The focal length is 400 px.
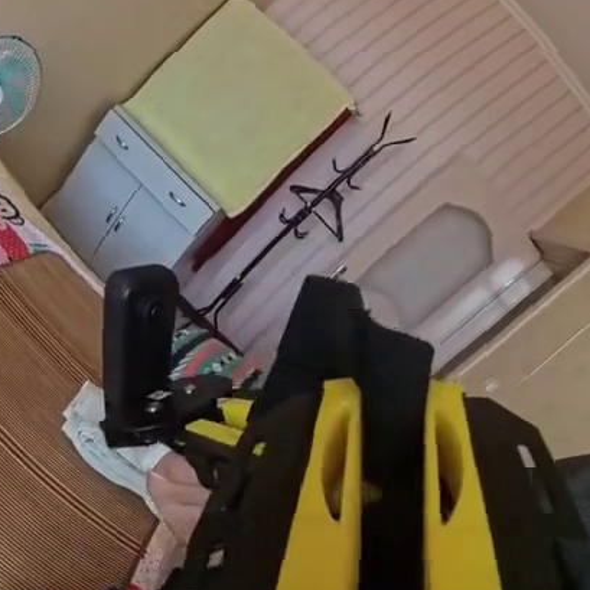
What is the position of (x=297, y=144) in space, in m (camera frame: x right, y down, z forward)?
(-0.010, -0.752, 2.019)

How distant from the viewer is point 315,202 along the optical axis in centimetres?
225.6

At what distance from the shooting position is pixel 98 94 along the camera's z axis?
1.775 metres

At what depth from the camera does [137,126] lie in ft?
6.509

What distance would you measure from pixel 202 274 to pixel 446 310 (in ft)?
5.048

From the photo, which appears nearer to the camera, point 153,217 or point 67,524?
point 67,524

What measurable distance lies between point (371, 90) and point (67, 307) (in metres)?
1.897

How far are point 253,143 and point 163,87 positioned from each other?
0.576m

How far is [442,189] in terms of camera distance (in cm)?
229.5

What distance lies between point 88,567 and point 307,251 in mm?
2016

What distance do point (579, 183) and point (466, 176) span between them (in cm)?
81.4

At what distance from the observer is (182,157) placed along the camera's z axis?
203.2 centimetres

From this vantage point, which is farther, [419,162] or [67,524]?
[419,162]

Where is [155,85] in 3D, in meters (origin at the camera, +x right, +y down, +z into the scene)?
(-0.756, -1.085, 1.971)

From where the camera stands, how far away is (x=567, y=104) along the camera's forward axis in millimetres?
2096

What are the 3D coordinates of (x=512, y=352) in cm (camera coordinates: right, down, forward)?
(85.6, 20.5, 143.3)

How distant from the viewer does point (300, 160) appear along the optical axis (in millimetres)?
2150

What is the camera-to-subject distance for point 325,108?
1978 millimetres

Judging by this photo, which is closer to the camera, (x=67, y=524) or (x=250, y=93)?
(x=67, y=524)

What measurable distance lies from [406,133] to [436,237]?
64.7cm

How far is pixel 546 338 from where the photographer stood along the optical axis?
131.3 cm
